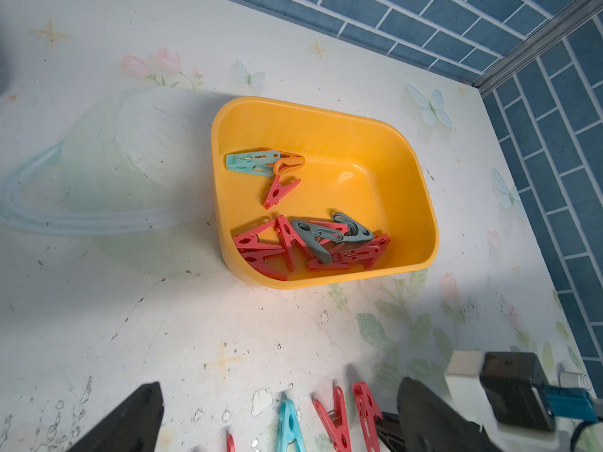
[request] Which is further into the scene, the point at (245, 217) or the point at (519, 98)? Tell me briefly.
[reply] The farther one is the point at (519, 98).
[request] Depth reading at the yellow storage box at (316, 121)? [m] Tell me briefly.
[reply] About 0.285 meters.
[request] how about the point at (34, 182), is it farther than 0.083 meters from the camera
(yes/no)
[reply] Yes.
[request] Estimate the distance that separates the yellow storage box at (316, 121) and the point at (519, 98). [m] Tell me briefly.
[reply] Around 0.613 meters, point to point.
